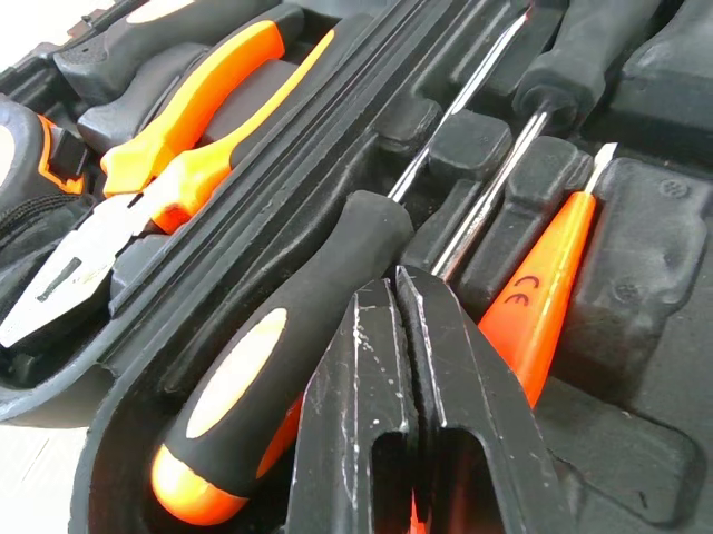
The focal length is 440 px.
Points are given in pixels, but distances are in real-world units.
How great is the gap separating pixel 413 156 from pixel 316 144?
0.026 m

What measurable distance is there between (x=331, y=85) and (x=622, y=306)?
0.094 meters

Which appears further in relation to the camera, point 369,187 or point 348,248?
point 369,187

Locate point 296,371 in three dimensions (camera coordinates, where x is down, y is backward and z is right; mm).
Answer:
(21, -87, -12)

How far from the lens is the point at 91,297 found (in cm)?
11.1

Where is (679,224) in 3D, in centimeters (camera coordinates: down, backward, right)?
(-0.9, -9.1, 6.8)

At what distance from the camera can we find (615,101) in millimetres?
121

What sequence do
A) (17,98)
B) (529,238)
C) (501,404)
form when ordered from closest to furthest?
(501,404)
(529,238)
(17,98)

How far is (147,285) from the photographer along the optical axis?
0.330ft

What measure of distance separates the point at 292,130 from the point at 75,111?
4.15 inches

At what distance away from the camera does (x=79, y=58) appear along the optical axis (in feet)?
0.512

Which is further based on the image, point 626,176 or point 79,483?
point 626,176

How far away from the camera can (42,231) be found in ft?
0.424

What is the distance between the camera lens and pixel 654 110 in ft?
0.381

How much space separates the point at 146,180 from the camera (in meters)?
0.127

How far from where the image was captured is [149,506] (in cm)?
8.5

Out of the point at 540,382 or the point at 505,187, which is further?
the point at 505,187

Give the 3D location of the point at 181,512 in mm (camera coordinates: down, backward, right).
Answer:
(45, -80, -32)

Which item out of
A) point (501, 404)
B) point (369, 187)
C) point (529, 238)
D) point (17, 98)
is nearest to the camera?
point (501, 404)

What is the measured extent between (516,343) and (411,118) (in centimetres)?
6.9

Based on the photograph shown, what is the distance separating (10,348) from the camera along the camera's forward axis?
4.37 inches

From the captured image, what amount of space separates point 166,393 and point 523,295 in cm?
7.7

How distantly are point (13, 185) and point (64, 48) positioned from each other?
0.220 feet
